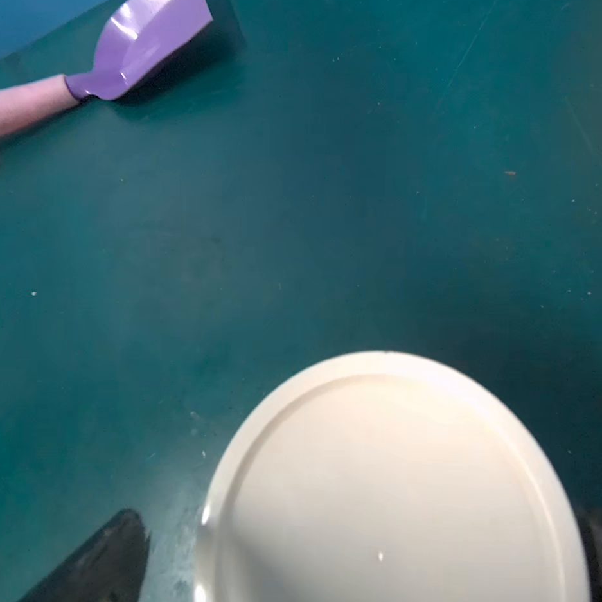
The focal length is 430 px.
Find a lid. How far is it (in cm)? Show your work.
Pixel: (396, 529)
Edges: (200, 525), (577, 525)
Size in pixels = 577 − 200 = 377 px
Real size ≈ 7.3 cm
Distance = focal length × real size / size in pixels = 430 × 7.3 / 377 = 8.3 cm
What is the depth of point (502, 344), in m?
0.169
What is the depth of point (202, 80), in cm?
26.5
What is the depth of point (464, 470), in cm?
8.3
